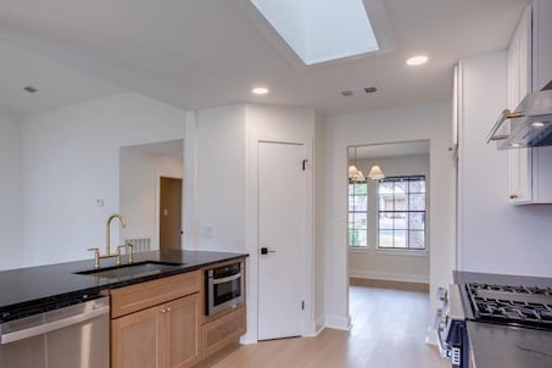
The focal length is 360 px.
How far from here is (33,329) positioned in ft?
4.87

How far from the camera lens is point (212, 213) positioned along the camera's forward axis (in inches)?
149

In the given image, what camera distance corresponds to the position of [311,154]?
4.00 m

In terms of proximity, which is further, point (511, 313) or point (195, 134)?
point (195, 134)

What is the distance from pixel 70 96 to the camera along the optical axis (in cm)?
533

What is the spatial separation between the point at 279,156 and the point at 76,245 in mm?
3825

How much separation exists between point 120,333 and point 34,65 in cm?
426

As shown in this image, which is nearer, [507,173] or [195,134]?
[507,173]

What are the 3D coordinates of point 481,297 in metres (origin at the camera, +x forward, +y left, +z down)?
(1.84, -1.01, 0.57)

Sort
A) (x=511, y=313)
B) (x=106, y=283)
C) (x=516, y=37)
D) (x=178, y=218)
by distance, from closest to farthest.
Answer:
(x=511, y=313) → (x=106, y=283) → (x=516, y=37) → (x=178, y=218)

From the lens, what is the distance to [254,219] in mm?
3670

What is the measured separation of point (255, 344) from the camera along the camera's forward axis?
3.53 metres

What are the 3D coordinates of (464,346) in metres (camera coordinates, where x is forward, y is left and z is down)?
(1.52, -0.78, 0.68)

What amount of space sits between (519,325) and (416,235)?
6.20m

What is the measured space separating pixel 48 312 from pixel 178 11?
1.74m

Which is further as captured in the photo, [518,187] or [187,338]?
[187,338]

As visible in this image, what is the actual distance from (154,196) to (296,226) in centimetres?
286

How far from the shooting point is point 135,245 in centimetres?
521

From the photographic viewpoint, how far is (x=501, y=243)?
2519mm

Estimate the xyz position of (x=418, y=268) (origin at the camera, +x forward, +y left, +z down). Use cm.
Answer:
(712, -272, 167)

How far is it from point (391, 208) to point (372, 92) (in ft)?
14.5

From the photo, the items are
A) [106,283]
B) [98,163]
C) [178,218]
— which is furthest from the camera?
[178,218]

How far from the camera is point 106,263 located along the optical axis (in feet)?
8.91
